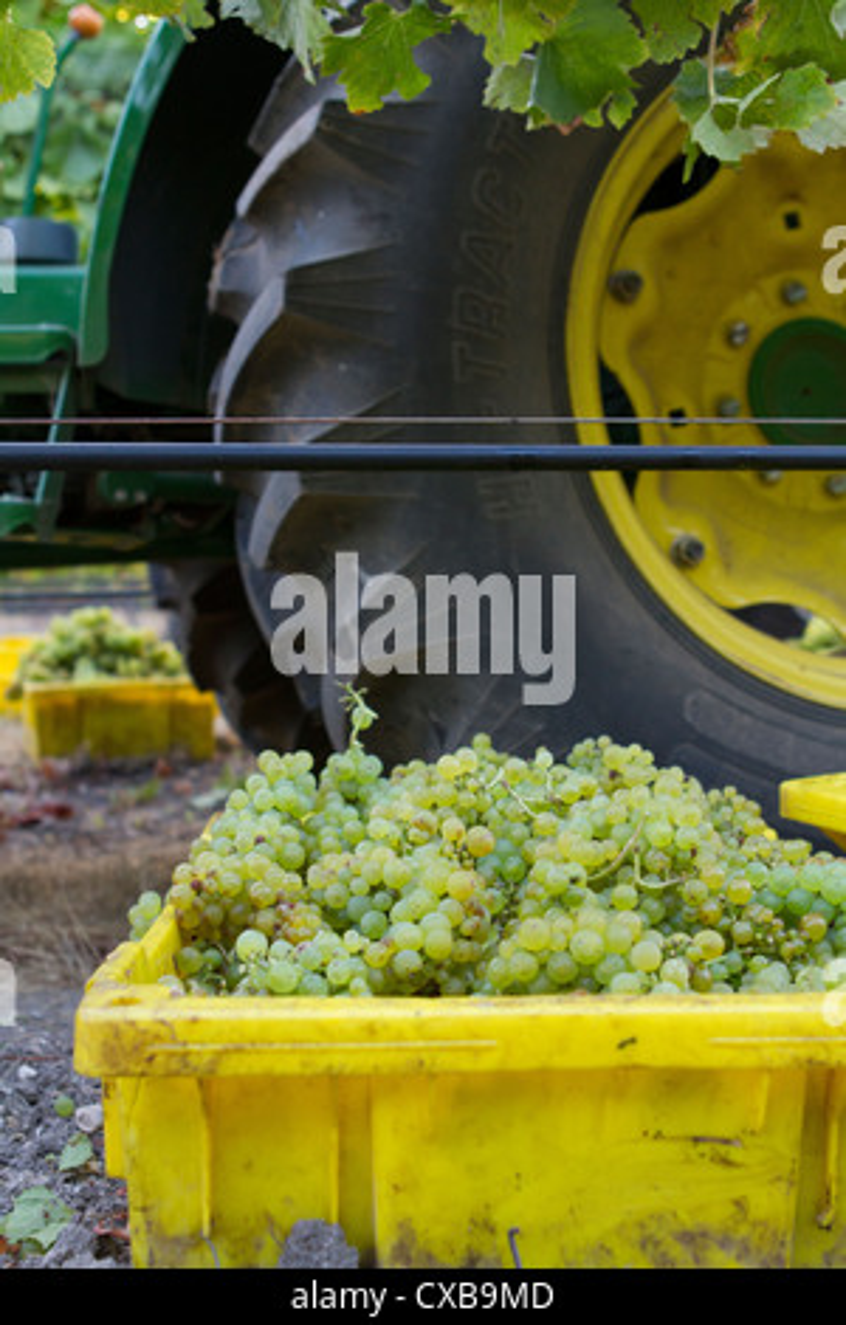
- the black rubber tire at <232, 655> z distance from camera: 14 feet
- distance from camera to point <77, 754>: 18 feet
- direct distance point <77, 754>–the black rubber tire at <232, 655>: 4 feet
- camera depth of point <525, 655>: 10 feet
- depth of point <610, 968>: 8 feet
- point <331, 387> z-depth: 10 feet
